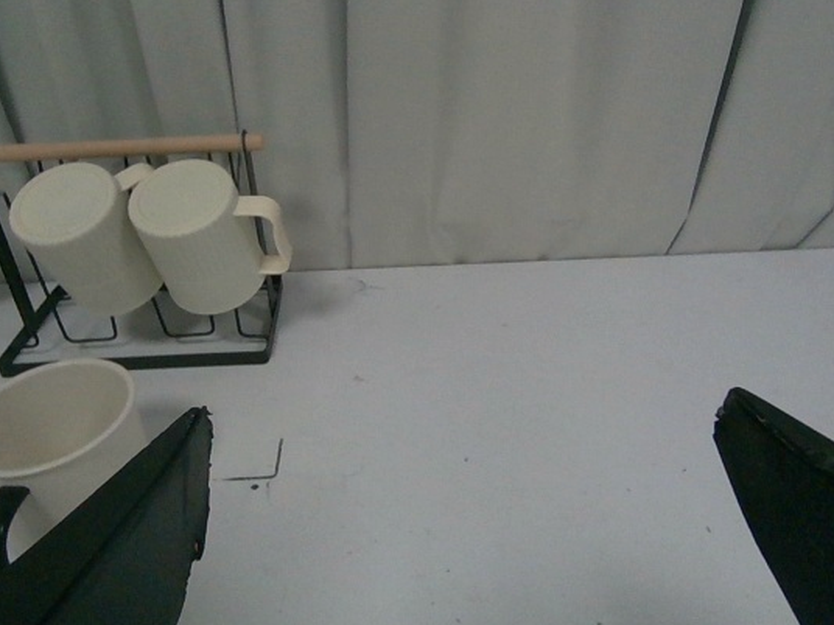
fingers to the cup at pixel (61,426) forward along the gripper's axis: 219 millimeters.
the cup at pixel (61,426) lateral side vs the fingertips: Left.
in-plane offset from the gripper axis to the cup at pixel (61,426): Left: 221 millimeters, down: 218 millimeters.
